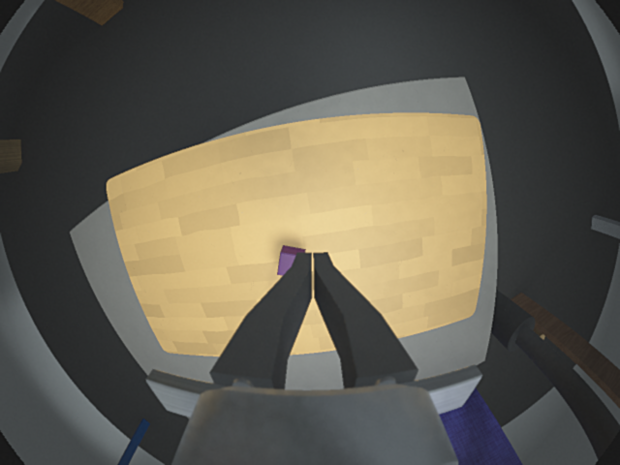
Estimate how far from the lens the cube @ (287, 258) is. About 0.242 meters.
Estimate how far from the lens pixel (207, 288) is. About 0.283 meters.
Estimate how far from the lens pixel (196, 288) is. About 0.283 meters.
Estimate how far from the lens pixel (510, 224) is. About 1.008 meters.
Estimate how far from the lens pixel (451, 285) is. About 0.283 meters.
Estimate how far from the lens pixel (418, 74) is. About 0.829 meters.
